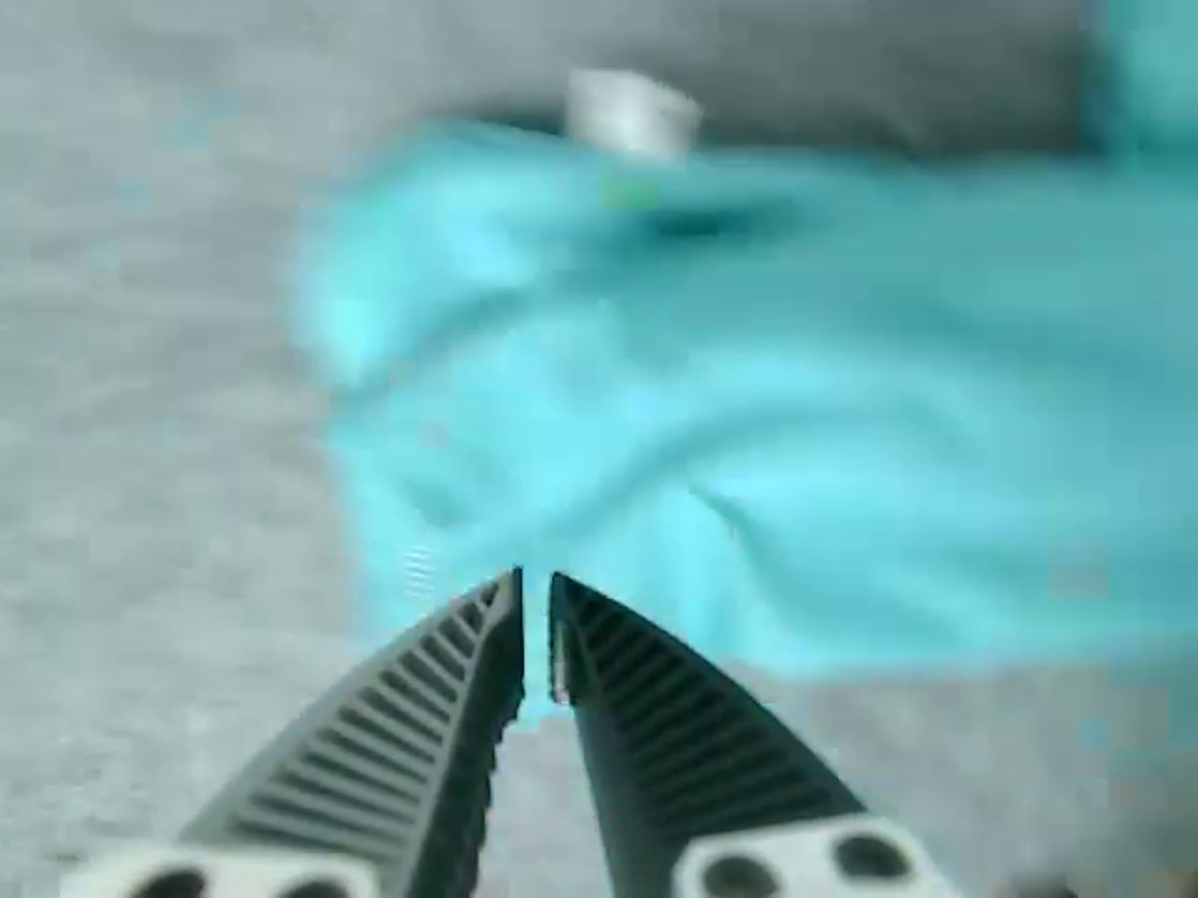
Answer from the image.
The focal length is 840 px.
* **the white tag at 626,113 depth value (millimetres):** 175
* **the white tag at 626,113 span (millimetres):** 27
